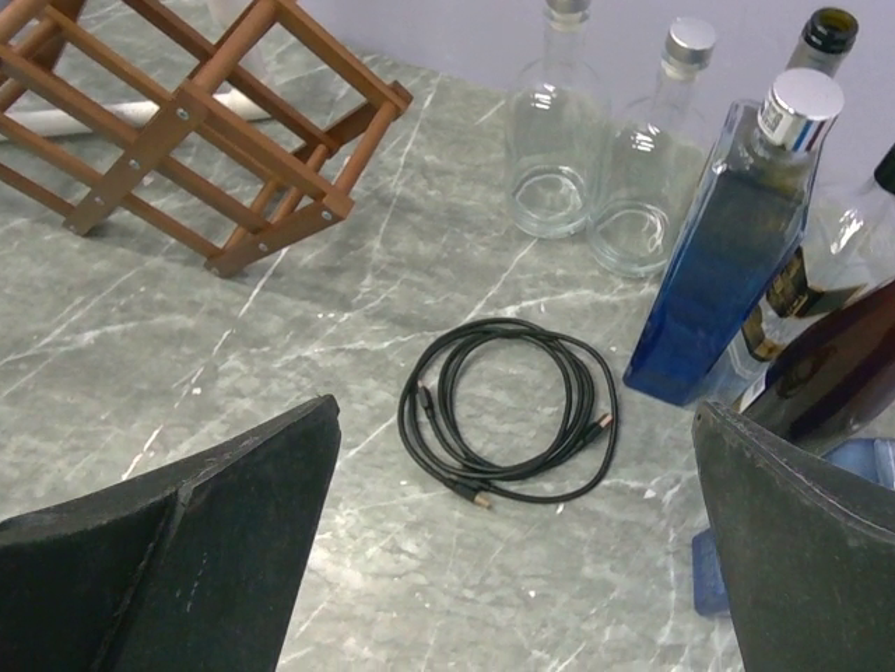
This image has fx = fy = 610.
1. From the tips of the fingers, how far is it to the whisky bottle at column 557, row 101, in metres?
around 0.408 metres
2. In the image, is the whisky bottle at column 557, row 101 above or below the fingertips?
above
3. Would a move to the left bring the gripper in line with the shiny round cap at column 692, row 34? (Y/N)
N
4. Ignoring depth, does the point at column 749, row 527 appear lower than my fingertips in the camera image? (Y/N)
Y
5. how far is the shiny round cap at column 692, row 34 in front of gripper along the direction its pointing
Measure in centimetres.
around 33.3 centimetres
